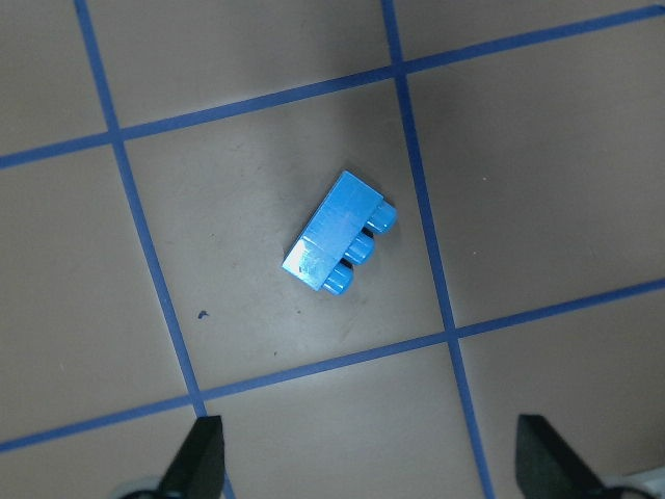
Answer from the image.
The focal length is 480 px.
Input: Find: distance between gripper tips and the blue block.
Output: about 23.4 centimeters
